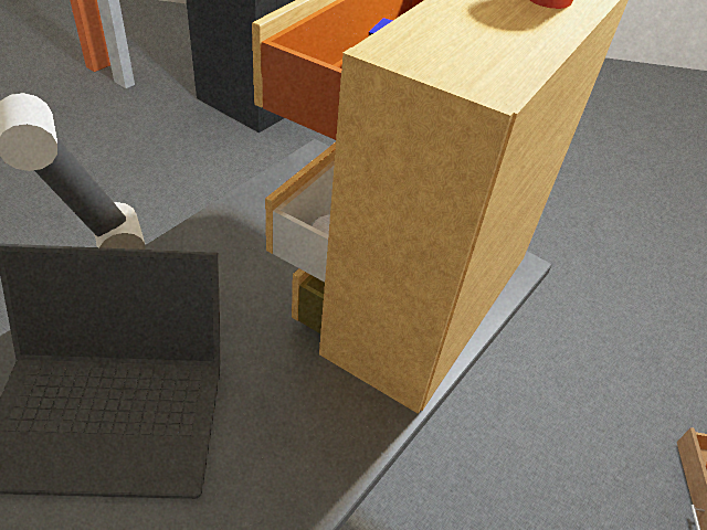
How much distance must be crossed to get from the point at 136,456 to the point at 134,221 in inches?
14.77

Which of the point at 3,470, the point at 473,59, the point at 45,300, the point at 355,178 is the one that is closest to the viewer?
the point at 473,59

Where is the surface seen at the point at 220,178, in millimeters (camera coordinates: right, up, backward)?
(-600, 391, -2725)

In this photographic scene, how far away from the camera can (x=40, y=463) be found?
2.693 ft

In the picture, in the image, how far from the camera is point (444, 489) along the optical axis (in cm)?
180.2

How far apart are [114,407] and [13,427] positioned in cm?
13.8

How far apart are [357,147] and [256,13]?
2.139 metres

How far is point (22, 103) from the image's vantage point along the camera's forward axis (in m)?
0.799

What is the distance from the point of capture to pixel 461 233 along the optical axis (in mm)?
686

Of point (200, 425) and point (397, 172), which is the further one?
point (200, 425)

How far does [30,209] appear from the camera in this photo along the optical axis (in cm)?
247.8

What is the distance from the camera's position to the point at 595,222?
2.731 m

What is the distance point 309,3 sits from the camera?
2.517 feet

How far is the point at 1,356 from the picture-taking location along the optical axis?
3.106 feet

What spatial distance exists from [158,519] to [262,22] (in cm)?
64.3

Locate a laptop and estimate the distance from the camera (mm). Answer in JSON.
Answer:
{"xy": [104, 373], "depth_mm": 927}

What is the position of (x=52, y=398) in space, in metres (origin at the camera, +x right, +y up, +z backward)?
(-0.448, -0.198, -0.891)

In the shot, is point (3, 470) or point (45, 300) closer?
point (3, 470)
